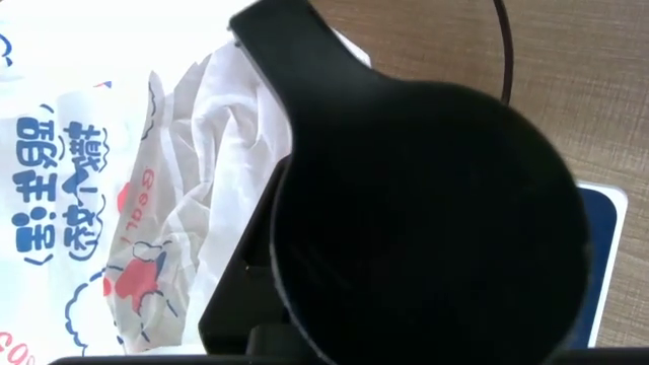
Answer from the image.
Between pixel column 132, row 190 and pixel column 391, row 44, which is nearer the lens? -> pixel column 391, row 44
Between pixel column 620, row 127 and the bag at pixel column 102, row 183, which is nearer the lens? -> pixel column 620, row 127
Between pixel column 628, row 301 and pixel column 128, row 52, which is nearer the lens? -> pixel column 628, row 301
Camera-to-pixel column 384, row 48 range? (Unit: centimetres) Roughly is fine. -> about 25 cm
